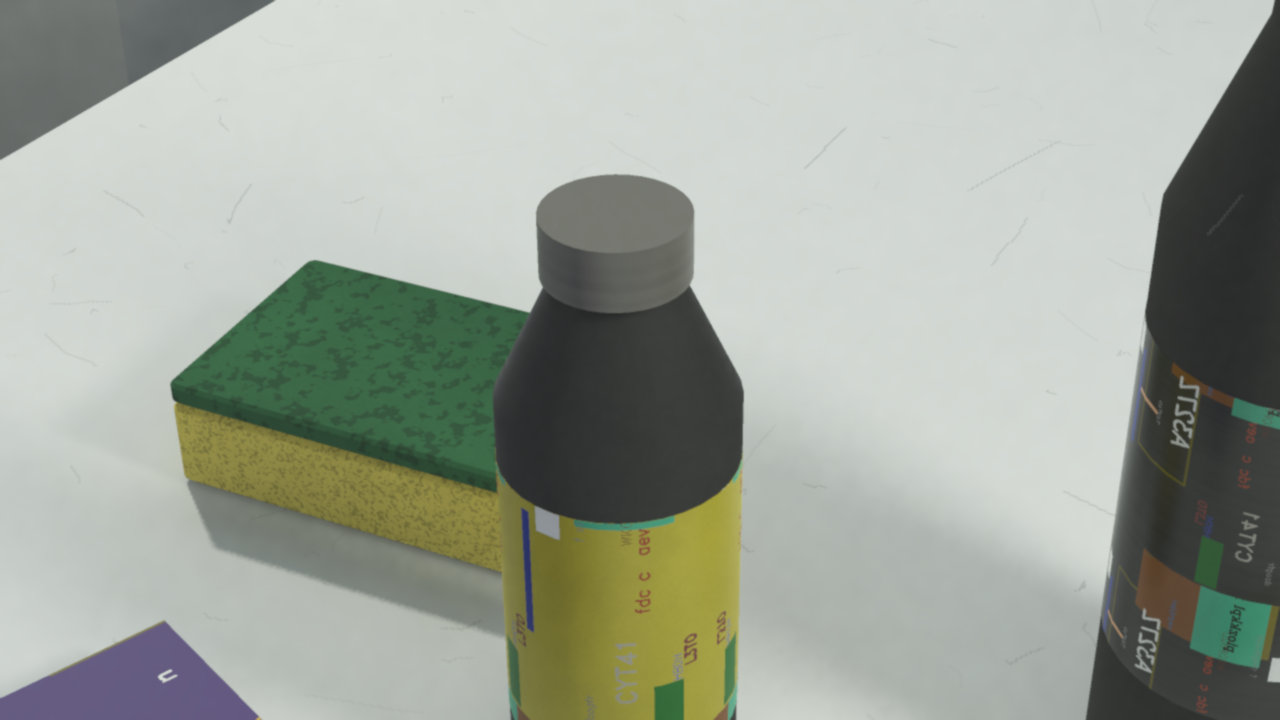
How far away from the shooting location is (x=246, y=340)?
1.827 feet

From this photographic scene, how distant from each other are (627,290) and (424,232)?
28.0 cm

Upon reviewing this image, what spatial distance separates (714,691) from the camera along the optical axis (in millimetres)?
447

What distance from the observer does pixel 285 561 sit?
0.53 metres

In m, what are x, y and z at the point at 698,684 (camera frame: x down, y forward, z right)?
(0.067, 0.442, 0.012)

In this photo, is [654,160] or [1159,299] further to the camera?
[654,160]

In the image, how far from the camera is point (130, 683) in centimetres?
46.3

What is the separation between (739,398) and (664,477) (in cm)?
2.5

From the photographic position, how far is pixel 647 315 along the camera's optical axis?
0.40m

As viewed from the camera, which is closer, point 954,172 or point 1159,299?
point 1159,299

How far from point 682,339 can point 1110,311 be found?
0.26 meters

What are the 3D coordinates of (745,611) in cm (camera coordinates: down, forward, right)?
(6.1, 51.3, 2.5)

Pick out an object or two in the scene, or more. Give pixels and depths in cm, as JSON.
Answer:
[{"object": "sponge", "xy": [357, 408], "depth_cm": 53.0}]

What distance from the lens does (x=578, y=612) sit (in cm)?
42.5

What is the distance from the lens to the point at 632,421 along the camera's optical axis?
402 millimetres

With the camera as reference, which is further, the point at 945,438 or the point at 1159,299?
the point at 945,438

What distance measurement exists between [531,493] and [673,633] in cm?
4.3

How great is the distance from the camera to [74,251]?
2.156 feet
